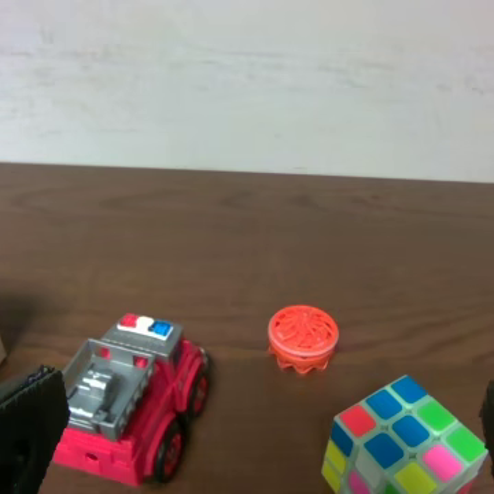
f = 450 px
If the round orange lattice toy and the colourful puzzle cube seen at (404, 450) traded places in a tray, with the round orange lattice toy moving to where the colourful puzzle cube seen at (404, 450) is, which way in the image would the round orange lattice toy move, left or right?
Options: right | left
right
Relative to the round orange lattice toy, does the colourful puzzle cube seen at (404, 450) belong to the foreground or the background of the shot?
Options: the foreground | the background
the foreground
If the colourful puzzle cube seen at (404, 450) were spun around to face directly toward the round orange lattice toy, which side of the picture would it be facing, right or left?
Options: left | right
left
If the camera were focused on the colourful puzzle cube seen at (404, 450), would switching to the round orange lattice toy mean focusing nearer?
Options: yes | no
no
